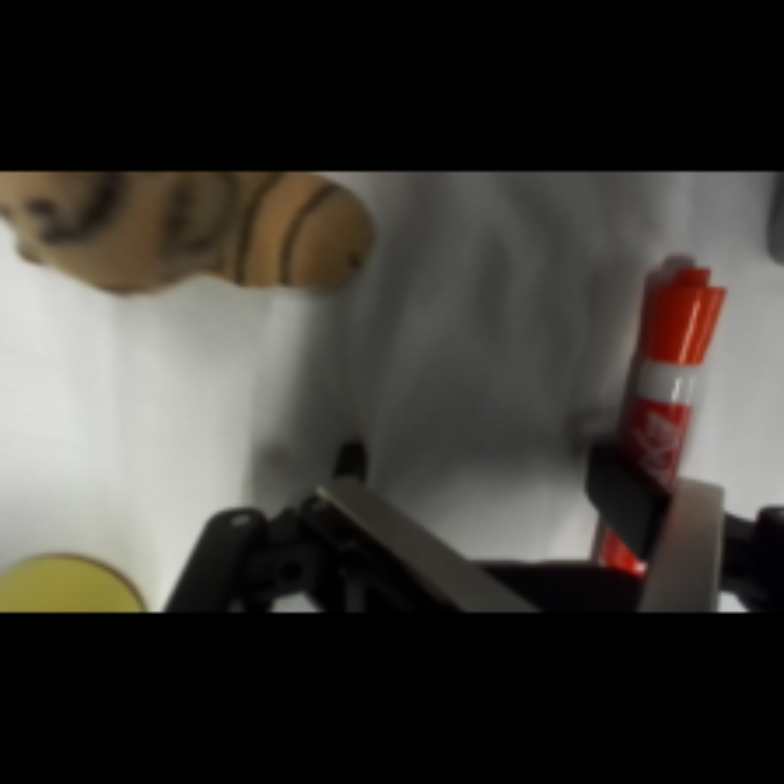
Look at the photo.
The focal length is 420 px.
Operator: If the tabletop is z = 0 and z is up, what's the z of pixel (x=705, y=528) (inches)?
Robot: 2.3
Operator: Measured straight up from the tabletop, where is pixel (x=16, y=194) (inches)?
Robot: 2.6
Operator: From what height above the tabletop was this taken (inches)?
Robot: 5.4
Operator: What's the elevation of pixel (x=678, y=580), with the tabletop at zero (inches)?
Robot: 3.0
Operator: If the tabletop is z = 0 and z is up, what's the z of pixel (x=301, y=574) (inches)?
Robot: 2.0
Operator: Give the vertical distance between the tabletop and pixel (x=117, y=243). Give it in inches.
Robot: 2.8
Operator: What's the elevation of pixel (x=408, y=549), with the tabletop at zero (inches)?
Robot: 2.6
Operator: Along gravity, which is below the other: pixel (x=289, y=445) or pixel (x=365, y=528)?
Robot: pixel (x=289, y=445)
